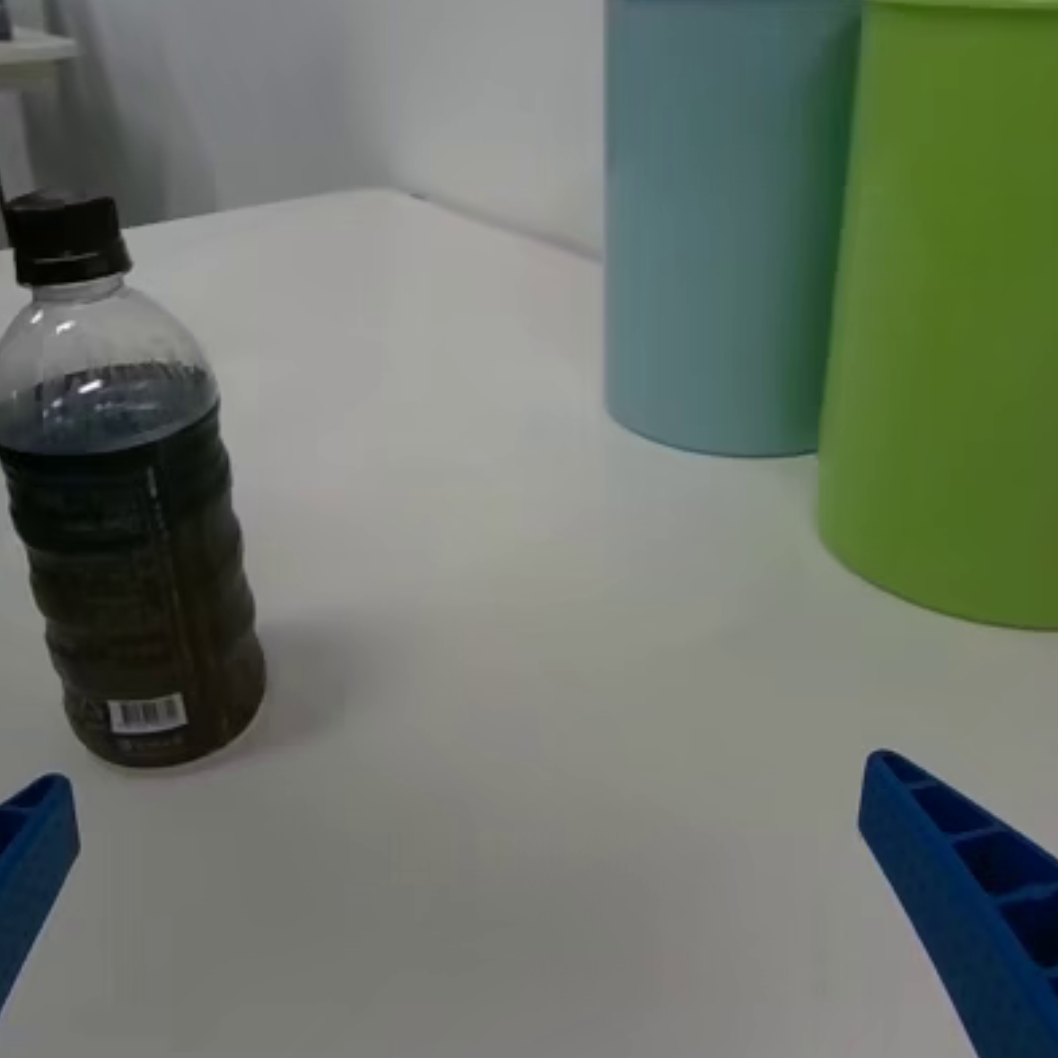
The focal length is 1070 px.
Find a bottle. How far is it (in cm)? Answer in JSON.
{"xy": [119, 515], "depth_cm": 30.3}
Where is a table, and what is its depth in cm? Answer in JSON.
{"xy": [529, 973], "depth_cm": 27.8}
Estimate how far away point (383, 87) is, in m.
1.069
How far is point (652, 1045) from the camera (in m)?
0.258
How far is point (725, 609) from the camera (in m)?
0.422
